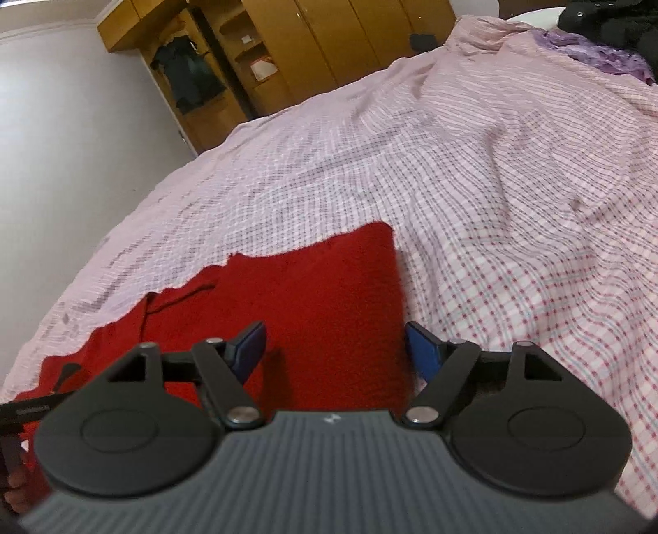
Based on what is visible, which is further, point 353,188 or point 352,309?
point 353,188

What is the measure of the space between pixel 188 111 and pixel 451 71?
10.414 ft

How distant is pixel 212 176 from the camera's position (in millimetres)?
788

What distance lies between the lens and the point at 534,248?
0.15 meters

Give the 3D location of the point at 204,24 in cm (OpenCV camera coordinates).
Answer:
(-140.3, -250.5, 238.4)

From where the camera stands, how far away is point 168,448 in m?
0.04

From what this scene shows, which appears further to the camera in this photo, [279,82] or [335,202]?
[279,82]

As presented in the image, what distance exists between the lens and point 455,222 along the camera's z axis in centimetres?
19.7

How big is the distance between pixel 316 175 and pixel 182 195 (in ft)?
1.77

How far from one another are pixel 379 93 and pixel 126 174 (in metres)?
2.60

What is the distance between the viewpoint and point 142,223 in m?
0.76

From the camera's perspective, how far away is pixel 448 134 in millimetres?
344

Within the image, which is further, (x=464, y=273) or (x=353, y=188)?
(x=353, y=188)

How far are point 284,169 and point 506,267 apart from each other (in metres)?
0.39

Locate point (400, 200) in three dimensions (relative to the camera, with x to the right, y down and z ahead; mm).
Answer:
(60, -51, 272)

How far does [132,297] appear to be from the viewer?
38.6cm

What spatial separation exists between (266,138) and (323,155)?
0.49m

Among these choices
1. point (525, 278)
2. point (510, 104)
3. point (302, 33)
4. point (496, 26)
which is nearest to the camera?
point (525, 278)

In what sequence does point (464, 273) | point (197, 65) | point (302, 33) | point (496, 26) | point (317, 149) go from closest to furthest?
1. point (464, 273)
2. point (317, 149)
3. point (496, 26)
4. point (302, 33)
5. point (197, 65)

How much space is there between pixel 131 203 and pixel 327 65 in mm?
2107

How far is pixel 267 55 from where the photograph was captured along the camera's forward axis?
95.58 inches

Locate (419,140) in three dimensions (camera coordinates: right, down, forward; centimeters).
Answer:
(10.6, -14.5, 35.5)

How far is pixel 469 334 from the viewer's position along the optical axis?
0.444ft
